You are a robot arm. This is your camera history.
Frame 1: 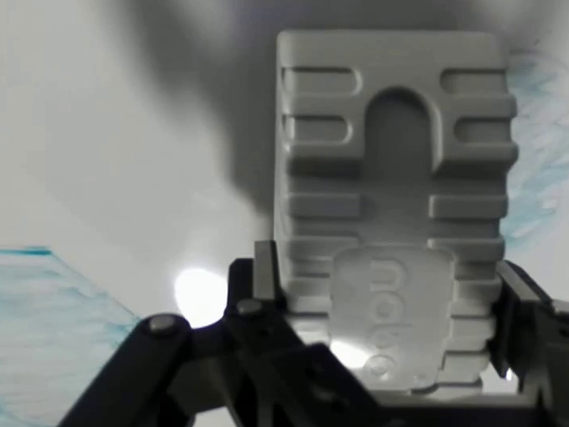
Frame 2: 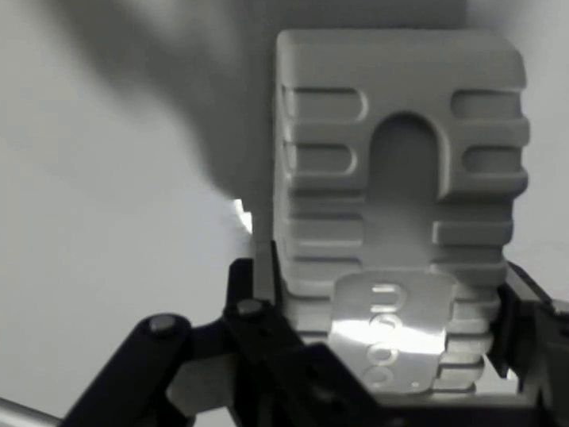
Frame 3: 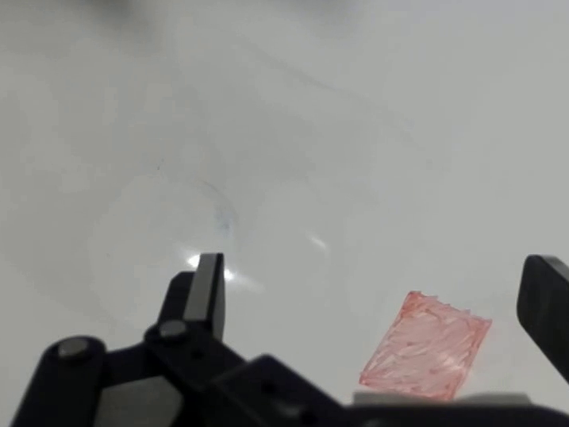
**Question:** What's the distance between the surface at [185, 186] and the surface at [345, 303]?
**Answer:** 4.4 inches

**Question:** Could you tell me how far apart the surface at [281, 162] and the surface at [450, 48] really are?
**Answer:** 4.5 inches

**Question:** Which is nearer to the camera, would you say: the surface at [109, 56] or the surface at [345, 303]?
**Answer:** the surface at [109, 56]

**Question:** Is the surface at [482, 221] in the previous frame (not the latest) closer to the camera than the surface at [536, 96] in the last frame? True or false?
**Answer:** true

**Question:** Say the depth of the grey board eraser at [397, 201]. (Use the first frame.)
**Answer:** 5.3 inches

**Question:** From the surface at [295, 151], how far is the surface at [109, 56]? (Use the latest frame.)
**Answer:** 4.2 inches

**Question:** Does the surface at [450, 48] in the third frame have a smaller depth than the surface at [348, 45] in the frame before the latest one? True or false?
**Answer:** false

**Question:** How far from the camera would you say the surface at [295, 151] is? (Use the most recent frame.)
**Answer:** 11.4 inches

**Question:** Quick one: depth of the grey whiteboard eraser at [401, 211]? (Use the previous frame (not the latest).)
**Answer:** 5.2 inches

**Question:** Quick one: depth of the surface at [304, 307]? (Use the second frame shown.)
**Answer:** 5.4 inches

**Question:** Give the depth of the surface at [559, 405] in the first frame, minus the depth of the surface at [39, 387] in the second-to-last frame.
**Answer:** -4.9 inches

